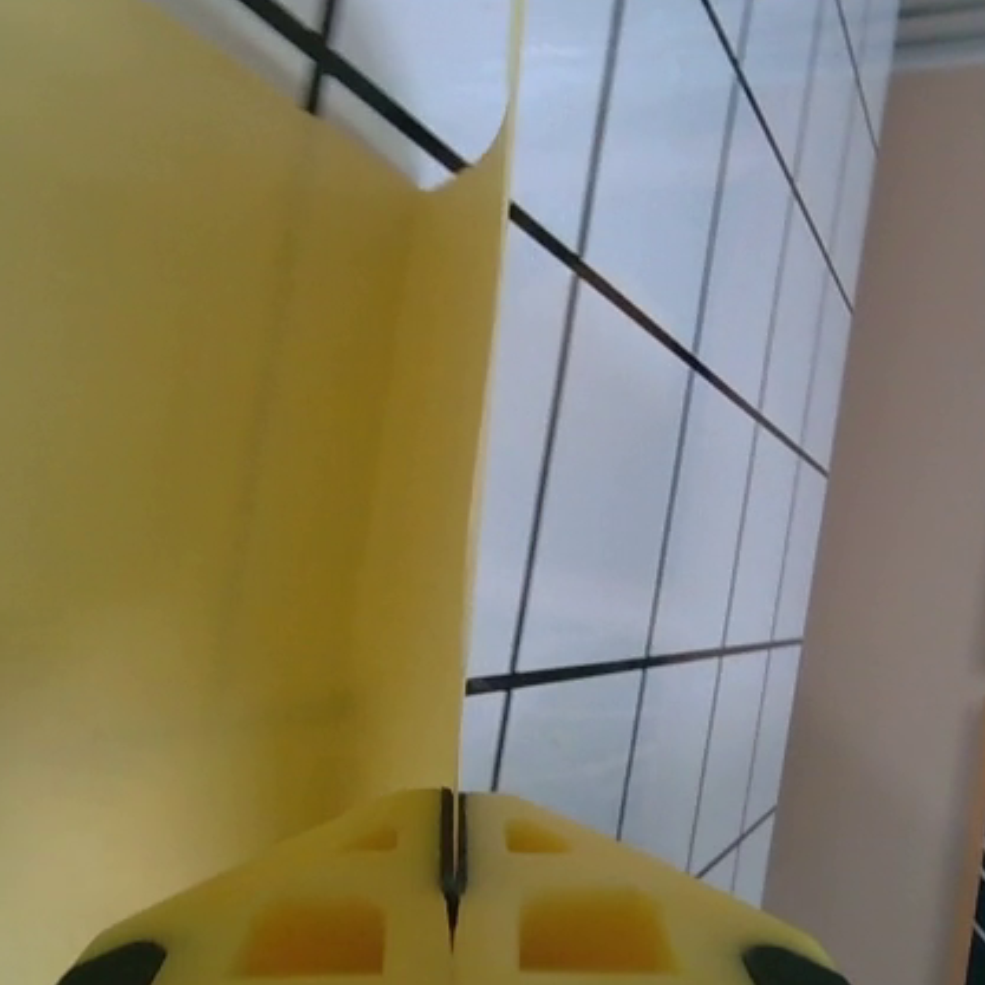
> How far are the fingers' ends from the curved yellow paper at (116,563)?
2.2 inches
